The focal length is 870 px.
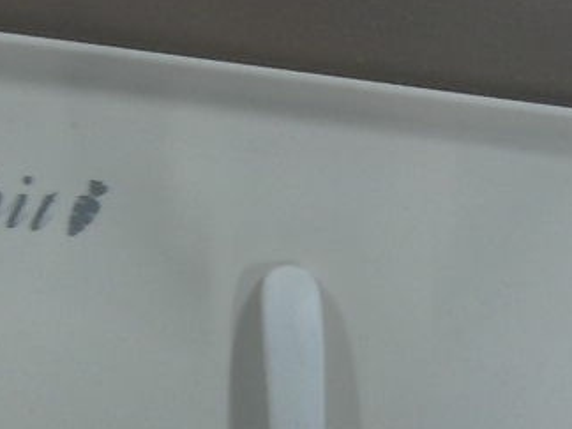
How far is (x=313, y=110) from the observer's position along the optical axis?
0.26 m

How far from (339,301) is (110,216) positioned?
0.232 feet

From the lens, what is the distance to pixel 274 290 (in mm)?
253

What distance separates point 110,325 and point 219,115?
68 mm

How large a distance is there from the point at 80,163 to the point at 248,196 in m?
0.05

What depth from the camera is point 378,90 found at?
254 mm

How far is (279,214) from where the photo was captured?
0.26 metres

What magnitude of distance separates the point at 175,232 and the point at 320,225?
42 mm

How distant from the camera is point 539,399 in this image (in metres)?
0.26

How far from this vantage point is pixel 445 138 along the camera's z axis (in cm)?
25.7

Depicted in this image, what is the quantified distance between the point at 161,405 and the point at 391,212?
87mm

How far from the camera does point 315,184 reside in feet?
0.84

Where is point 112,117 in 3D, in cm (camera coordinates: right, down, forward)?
(-5.0, -2.8, 25.4)

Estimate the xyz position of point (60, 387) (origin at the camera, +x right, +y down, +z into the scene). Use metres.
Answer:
(-0.063, 0.049, 0.255)

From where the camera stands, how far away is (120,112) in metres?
0.25

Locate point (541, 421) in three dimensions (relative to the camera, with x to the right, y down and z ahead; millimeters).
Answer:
(78, 63, 260)

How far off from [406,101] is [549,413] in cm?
10.5

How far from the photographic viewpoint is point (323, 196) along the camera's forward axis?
0.841ft
